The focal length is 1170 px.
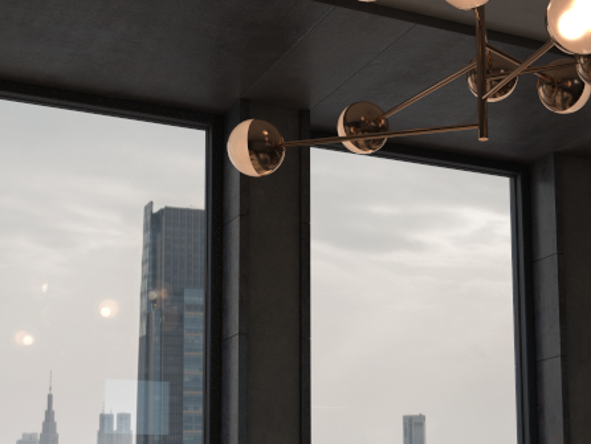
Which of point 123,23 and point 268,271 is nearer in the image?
point 123,23

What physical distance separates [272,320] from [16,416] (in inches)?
50.6

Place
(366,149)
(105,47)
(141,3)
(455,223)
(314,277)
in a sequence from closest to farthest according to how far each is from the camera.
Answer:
(366,149) < (141,3) < (105,47) < (314,277) < (455,223)

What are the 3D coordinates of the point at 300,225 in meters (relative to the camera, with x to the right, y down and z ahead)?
(0.03, 0.02, 6.05)

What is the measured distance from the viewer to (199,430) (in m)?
5.87

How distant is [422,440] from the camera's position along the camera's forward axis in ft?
20.7

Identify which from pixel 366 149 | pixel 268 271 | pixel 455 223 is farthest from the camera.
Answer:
pixel 455 223

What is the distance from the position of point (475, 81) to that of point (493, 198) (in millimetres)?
2650

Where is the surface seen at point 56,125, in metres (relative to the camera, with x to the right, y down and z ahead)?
(-1.15, -0.46, 5.98)

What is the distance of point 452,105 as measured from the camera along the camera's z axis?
6101 mm

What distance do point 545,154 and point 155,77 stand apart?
2354 mm

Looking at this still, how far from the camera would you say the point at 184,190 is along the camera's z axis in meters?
6.16

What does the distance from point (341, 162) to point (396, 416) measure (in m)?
1.44

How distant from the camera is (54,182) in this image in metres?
5.91

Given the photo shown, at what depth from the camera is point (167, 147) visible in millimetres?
6175

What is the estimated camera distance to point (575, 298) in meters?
6.62

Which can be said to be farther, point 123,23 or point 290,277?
point 290,277

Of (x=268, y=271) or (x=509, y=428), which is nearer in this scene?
(x=268, y=271)

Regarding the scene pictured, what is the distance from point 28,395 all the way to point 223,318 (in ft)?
3.33

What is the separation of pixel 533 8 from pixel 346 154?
173 cm

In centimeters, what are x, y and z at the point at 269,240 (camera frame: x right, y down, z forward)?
(-13, 10, 597)

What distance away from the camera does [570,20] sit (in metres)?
3.08

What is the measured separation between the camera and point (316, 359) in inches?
244
